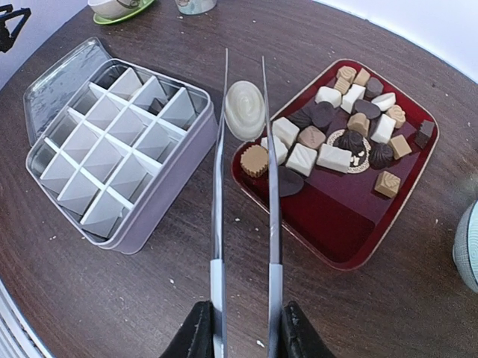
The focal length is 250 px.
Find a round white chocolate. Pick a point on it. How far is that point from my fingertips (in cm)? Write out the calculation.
Where the fingertips would meet: pixel (246, 311), depth ≈ 9.2 cm
Round white chocolate: pixel (244, 101), depth ≈ 14.4 cm
Forward = object depth - fingertip depth = 14.4 - 9.2 = 5.2 cm
Right of the fingertips ≈ 0.0 cm
Down from the fingertips ≈ -9.9 cm
Straight-line distance = √(forward² + right² + down²) = √(5.2² + 0.0² + (-9.9)²) = 11.2 cm
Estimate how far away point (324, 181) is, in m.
0.258
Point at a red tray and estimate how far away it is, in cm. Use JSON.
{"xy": [337, 215], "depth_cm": 24.3}
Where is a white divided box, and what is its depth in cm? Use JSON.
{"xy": [108, 145], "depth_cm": 24.9}
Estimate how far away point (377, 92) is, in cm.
28.1
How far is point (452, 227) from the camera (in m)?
0.225
